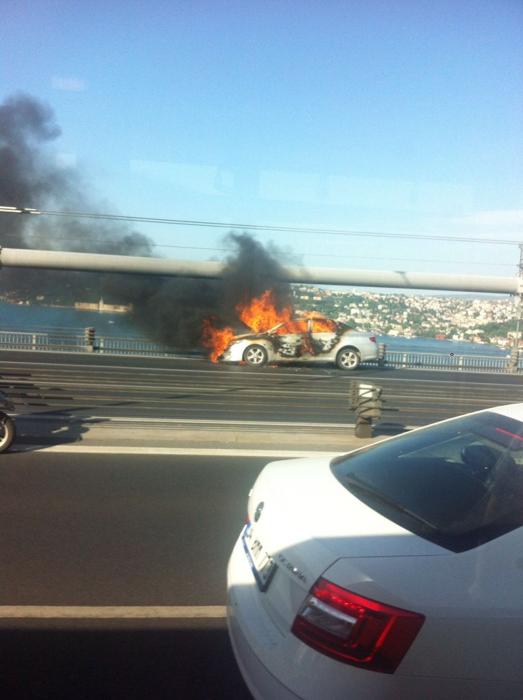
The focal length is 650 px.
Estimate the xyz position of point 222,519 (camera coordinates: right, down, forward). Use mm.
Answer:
(-358, 1558, 5961)

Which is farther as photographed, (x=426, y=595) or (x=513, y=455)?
(x=513, y=455)

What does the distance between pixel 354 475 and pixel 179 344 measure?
23.4m

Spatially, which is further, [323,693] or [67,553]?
[67,553]

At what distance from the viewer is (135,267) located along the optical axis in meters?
24.2

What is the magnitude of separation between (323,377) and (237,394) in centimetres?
474

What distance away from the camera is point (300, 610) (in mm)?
2361

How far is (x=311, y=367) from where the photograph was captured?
68.0ft

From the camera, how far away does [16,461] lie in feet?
26.0

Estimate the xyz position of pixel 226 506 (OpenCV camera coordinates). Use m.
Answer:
(-0.34, 1.54, 6.38)

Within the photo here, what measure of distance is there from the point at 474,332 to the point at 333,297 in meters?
6.34

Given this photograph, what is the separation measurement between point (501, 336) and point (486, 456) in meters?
11.6

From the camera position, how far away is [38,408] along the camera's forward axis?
11977 millimetres

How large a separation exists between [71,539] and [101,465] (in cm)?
270

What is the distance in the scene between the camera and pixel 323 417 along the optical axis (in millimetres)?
12633

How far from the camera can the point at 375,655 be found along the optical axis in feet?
7.13

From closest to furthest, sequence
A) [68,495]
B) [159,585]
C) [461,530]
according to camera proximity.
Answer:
1. [461,530]
2. [159,585]
3. [68,495]

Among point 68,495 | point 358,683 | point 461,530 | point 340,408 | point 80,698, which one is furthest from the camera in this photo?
point 340,408

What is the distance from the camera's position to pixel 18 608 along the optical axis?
13.1 feet

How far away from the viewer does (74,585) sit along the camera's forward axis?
4.36 meters

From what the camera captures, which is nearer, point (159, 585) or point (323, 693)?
point (323, 693)

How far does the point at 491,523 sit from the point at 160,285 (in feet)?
86.8

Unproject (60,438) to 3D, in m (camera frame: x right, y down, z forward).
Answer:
(-2.92, 1.28, 9.42)
